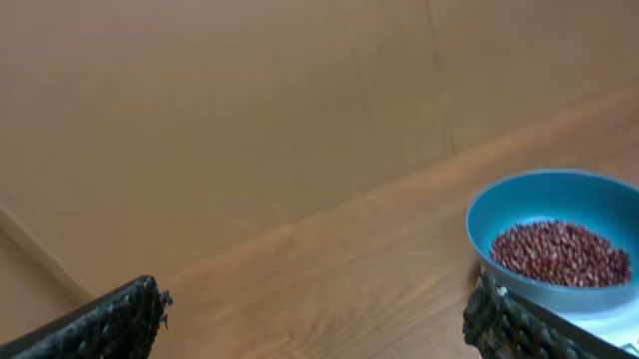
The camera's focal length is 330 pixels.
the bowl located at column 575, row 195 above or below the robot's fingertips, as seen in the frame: above
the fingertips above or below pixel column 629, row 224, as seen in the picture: below
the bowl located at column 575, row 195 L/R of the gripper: right
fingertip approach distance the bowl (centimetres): 25.1
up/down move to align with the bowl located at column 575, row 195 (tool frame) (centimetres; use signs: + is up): -10.5
